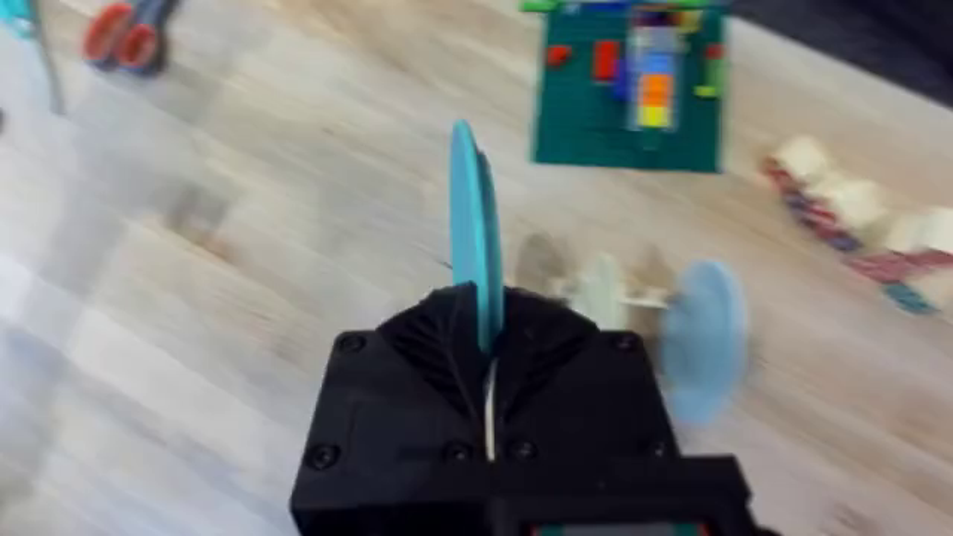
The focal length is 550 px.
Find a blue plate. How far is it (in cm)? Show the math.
Pixel: (706, 317)
Opposite edges: (699, 424), (708, 262)
Size in pixels = sqrt((708 - 699)**2 + (424 - 262)**2) = 162 px
Real size ~ 10.8 cm
Distance from the camera = focal length * real size / size in pixels = 550 * 10.8 / 162 = 36.7 cm
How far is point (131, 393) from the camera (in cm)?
46.4
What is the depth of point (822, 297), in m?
0.439
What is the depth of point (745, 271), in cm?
44.6
